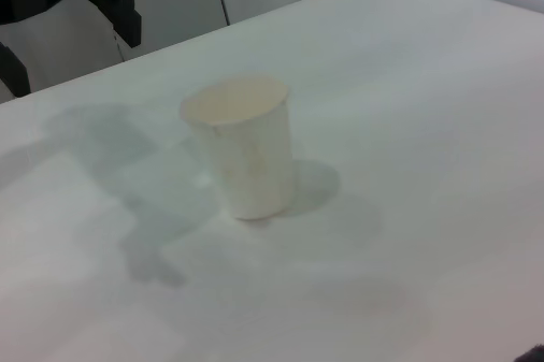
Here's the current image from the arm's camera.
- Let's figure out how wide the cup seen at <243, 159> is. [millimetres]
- roughly 58 millimetres
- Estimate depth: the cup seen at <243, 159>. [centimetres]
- roughly 40.5 centimetres
